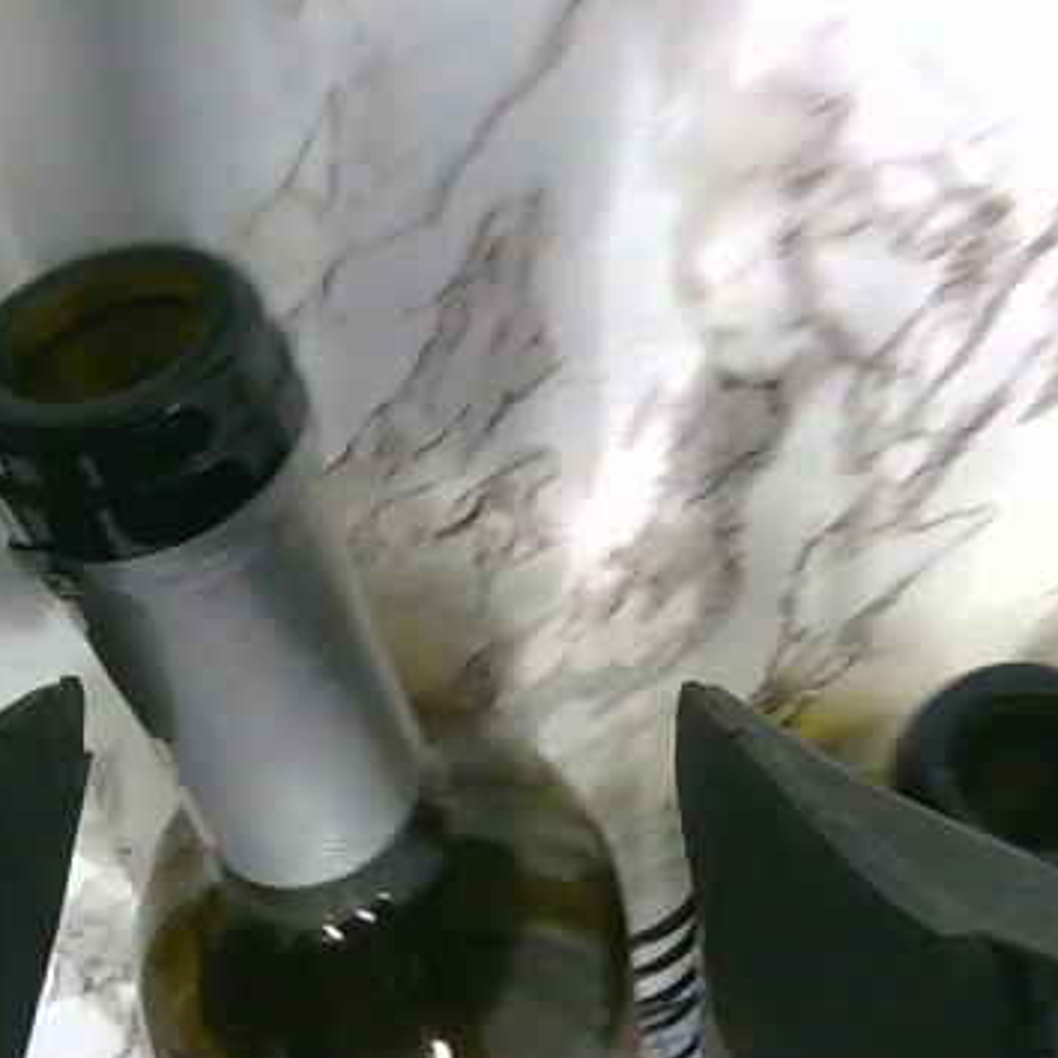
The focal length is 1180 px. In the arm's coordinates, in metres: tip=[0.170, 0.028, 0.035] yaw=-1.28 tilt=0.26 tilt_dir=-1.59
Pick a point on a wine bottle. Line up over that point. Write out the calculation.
Wine bottle: at (390, 951)
Spot straight below the gripper: (382, 709)
Gap right in the image ≈ -0.006 m
Gap up in the image ≈ -0.010 m
Image right, in the arm's axes = (cos(yaw), sin(yaw)) = (cos(-1.28), sin(-1.28)) = (0.287, -0.958)
Image up, in the arm's axes = (-sin(yaw), cos(yaw)) = (0.958, 0.287)
Move = gap right × image right + gap up × image up = -0.006 × (0.287, -0.958) + (-0.010) × (0.958, 0.287) = (-0.011, 0.003) m
Goal = tip + move = (0.170, 0.028) + (-0.011, 0.003) = (0.159, 0.031) m
Distance to move = √((-0.011)² + 0.003²) = 0.011 m
Lined up before moving (within 0.02 m)? 0.011 < 0.02, so yes
